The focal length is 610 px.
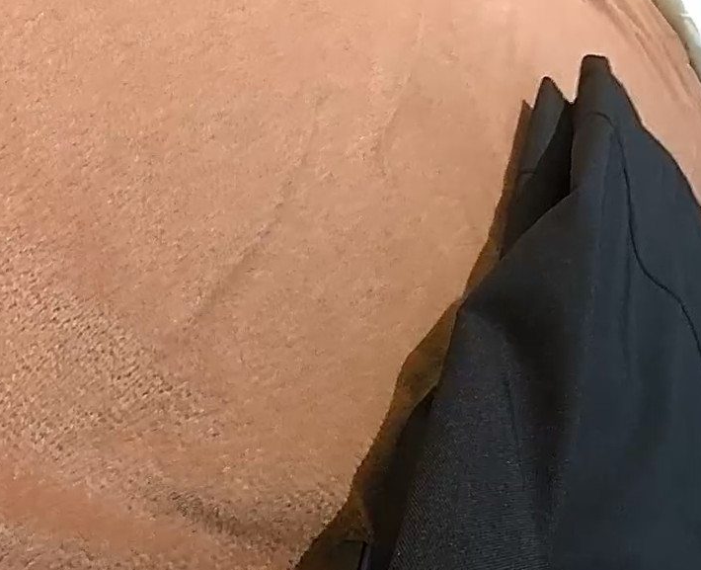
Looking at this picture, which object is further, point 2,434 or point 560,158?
point 560,158

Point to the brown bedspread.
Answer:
(27, 210)

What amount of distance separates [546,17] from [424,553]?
0.326 metres

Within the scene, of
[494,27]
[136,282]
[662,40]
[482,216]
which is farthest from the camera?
[662,40]

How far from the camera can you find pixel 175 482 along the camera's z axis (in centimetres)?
10.3

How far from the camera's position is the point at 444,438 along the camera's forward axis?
0.360 feet

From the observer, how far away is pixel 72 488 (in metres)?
0.090

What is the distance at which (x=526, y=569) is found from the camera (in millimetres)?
86

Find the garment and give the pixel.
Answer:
[638, 407]

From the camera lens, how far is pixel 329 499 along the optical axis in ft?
0.399

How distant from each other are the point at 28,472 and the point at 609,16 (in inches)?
21.31

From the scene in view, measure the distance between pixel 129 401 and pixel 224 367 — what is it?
0.85 inches

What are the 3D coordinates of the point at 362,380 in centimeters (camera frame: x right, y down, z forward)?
(0.3, 2.2, 14.0)

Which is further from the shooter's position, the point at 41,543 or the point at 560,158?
the point at 560,158

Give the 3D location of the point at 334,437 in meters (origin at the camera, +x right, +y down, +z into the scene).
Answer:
(-0.004, 0.033, 0.129)

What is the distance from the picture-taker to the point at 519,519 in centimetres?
9.4

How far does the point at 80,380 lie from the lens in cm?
9.9

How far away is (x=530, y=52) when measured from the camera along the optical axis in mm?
277
